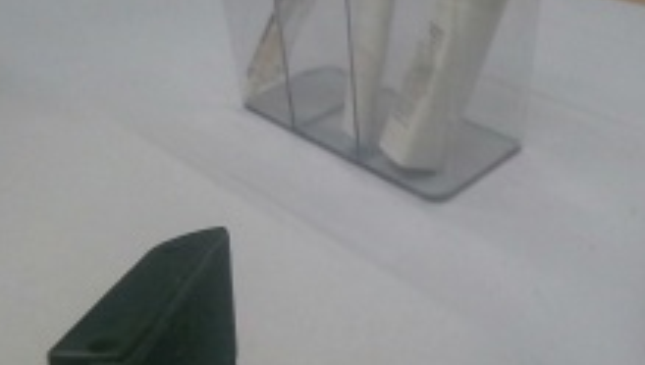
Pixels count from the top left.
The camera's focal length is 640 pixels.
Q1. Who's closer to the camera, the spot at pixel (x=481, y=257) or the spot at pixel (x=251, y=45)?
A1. spot at pixel (x=481, y=257)

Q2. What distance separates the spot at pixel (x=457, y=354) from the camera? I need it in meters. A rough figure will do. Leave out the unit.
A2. 0.18

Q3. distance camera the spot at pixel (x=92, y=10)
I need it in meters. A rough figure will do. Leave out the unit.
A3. 0.45

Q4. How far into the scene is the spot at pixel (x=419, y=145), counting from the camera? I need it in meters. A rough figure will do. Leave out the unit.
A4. 0.23

